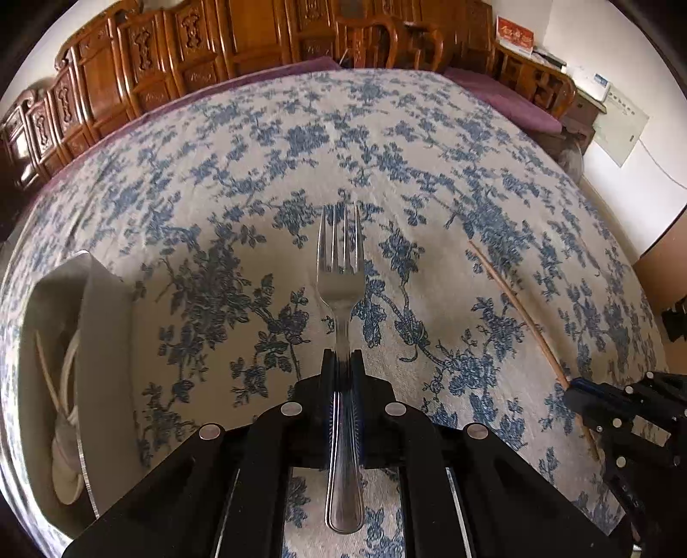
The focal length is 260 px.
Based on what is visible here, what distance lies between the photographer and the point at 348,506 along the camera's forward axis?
0.100 metres

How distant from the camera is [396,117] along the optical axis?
28.4cm

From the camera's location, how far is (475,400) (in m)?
0.135

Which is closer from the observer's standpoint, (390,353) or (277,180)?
(390,353)

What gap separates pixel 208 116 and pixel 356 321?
0.399 m

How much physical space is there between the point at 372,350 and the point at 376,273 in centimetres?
5.2

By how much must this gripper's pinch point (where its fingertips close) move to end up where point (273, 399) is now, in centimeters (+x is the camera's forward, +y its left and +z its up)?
(0.6, 3.9, -2.6)

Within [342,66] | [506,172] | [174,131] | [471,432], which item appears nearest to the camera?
[471,432]

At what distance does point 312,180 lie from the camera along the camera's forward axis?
218mm

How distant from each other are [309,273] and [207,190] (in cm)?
14.5

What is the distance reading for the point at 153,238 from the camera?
0.630 feet

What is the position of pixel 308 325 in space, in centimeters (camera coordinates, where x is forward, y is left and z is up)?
(15.7, 2.1, -2.0)

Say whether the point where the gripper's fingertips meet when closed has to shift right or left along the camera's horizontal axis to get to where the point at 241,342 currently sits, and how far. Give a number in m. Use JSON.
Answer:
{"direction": "left", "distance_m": 0.062}

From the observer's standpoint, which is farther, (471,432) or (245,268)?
(245,268)

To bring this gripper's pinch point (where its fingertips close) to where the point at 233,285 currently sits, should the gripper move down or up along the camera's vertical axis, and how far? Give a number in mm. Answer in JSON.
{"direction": "up", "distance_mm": 40}

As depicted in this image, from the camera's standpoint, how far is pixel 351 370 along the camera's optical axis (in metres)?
0.106

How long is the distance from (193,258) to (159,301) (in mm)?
43

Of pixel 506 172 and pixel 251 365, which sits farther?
pixel 506 172

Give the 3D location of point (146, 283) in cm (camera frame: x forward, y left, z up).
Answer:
(17.1, 15.9, 0.7)

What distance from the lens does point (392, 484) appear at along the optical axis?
0.114 m

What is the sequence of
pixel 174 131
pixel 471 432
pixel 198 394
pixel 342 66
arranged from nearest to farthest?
pixel 471 432 < pixel 198 394 < pixel 174 131 < pixel 342 66

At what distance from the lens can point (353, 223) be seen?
189 mm

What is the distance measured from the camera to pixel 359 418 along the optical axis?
0.078 metres

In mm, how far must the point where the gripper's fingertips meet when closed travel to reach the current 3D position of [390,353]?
33

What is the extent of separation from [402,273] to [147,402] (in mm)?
197

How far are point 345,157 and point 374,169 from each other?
0.033 meters

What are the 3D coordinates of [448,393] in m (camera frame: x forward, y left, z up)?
(0.137, -0.062, -0.059)
